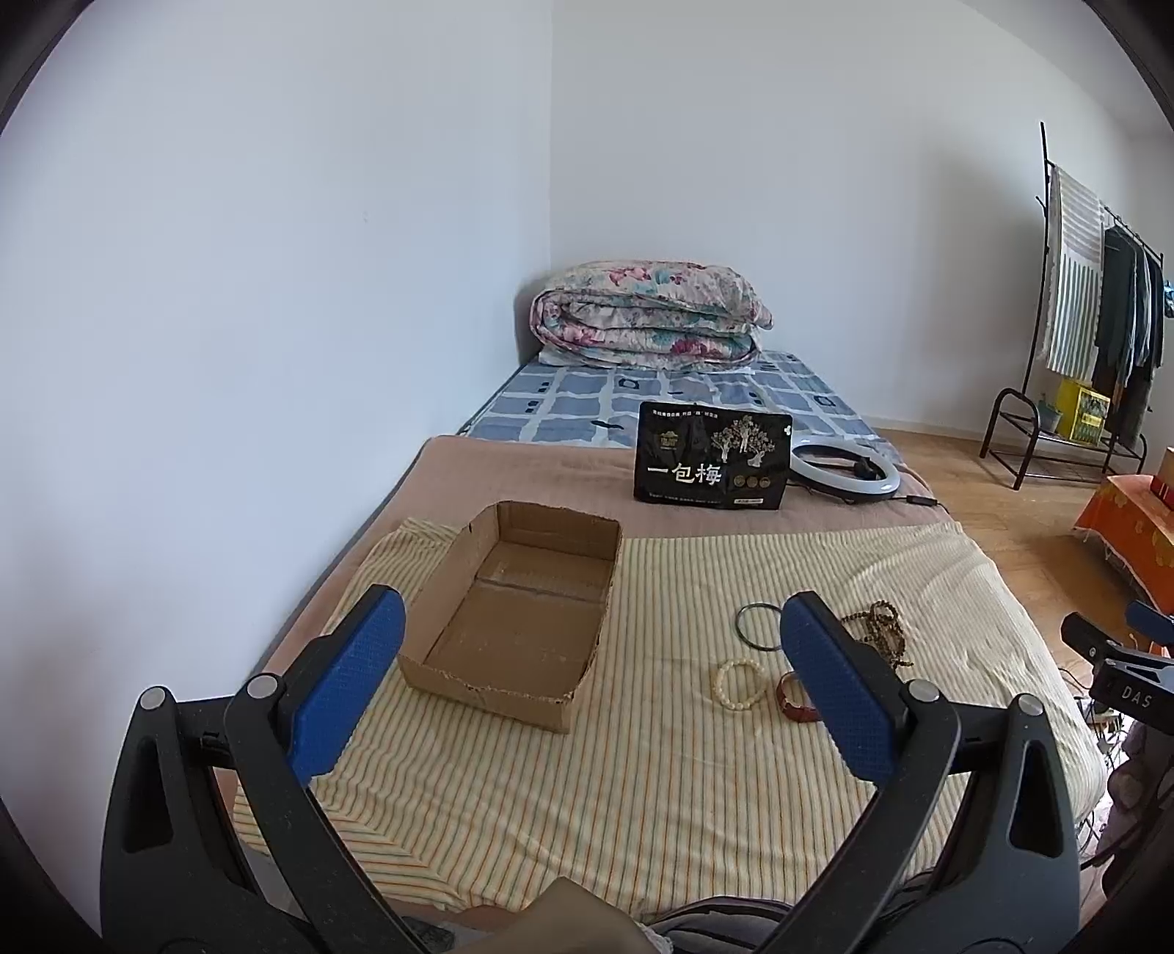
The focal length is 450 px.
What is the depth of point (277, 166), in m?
0.33
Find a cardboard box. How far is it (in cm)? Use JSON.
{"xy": [503, 624], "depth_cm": 45.4}
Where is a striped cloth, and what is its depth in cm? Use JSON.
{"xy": [670, 800], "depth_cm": 28.7}
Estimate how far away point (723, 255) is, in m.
1.63
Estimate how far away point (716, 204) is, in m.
1.54
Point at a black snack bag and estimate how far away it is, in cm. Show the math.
Pixel: (698, 455)
Endpoints: (708, 505), (716, 408)
Apparent size = sqrt((716 - 708)^2 + (505 - 408)^2) = 97 px
Physical size: about 14.7 cm
Depth = focal length * physical size / apparent size = 450 * 14.7 / 97 = 68.2 cm
